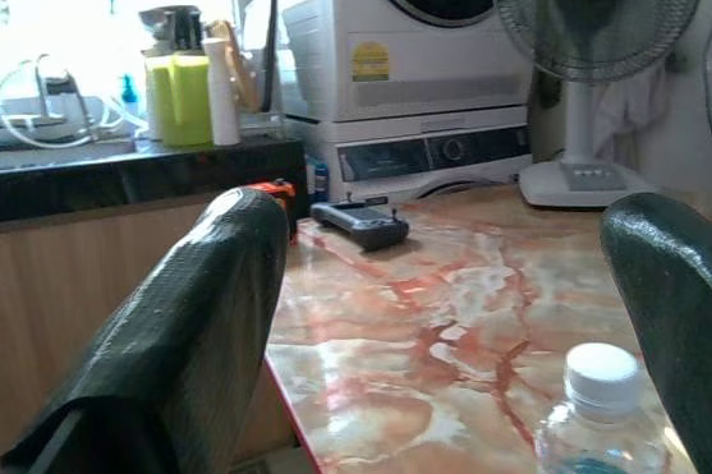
1. Teleop here, how wide is the white lid at column 603, row 382 so I can set the jaws? (Unit: centimetres) Reply in plain English.
In reality, the white lid at column 603, row 382 is 3.2 cm wide.
2. I want to know how far the white lid at column 603, row 382 is from the washing machine at column 413, row 157. (Unit: centimetres) Reply in plain English.
Between the white lid at column 603, row 382 and the washing machine at column 413, row 157, the distance is 101.9 cm.
3. Tell me the distance from the viewpoint to the washing machine at column 413, row 157. (Unit: centimetres) Reply in plain English.
The scene depth at the washing machine at column 413, row 157 is 123.2 cm.
